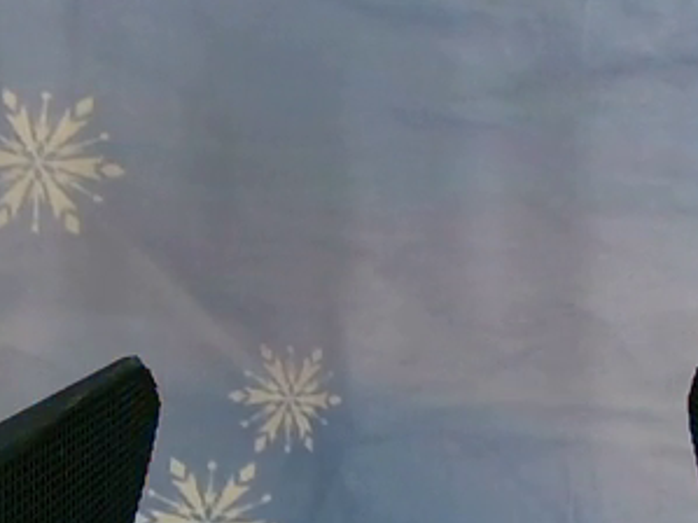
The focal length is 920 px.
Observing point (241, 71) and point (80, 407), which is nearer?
point (80, 407)

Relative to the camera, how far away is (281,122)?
286 mm

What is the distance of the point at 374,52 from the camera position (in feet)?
0.951

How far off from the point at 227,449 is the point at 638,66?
18.1 centimetres

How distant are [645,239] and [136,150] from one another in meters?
0.165

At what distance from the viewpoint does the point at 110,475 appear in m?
0.136

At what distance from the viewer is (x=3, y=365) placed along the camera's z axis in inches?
10.74

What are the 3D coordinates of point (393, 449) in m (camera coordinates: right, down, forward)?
(0.014, 0.059, 0.287)

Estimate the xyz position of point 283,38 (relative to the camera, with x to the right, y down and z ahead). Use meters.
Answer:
(-0.020, -0.069, 0.287)

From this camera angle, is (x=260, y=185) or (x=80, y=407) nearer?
(x=80, y=407)

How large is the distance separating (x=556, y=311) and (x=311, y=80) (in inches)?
4.25

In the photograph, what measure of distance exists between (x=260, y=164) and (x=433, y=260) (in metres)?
0.062

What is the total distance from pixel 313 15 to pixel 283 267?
0.079m

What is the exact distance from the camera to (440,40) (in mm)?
292

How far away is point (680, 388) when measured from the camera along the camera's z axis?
11.78 inches

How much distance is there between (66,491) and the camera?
4.76 inches

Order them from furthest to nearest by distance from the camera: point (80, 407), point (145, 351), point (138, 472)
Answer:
1. point (145, 351)
2. point (138, 472)
3. point (80, 407)

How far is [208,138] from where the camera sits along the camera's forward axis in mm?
282

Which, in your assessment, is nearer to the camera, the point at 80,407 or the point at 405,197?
the point at 80,407

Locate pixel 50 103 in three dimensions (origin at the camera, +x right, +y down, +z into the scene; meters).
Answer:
(-0.087, -0.046, 0.276)

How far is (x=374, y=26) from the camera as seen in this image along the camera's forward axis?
29.0 centimetres

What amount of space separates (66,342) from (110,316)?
1.4cm

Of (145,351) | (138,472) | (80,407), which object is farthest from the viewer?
(145,351)
